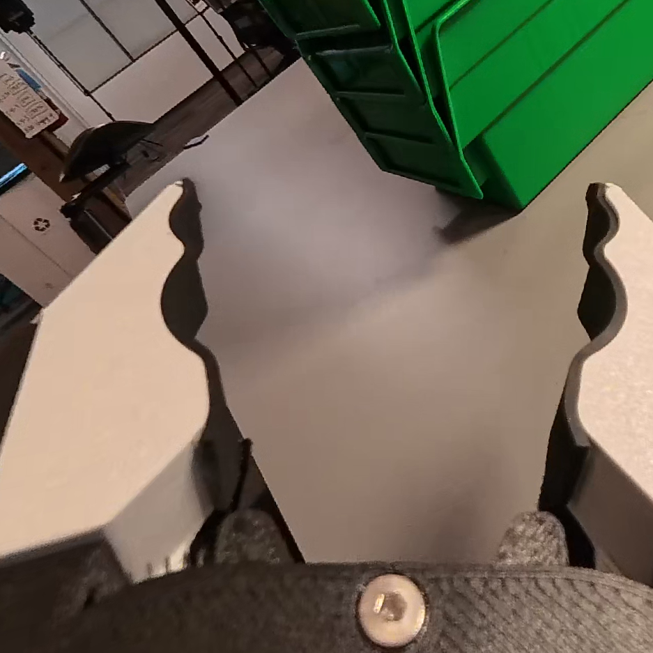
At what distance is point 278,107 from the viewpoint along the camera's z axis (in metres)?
0.66

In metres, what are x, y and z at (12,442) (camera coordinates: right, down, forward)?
(-0.037, 0.013, 0.077)

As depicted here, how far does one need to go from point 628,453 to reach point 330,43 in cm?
20.8

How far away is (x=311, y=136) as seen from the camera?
50.8 centimetres

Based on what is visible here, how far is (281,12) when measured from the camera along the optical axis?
0.744 ft

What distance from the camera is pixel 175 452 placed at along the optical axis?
74 millimetres

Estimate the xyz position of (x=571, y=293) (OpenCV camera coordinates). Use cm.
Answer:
(9.4, -1.3, 20.5)

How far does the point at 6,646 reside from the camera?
6.1cm

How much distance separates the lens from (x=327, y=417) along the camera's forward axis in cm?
24.6

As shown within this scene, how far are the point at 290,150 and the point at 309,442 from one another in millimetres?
351

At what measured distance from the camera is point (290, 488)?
233 millimetres

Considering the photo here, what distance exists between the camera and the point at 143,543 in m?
0.07

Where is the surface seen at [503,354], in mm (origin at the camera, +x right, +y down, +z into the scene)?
(67, 9, 208)

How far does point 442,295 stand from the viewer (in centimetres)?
25.0
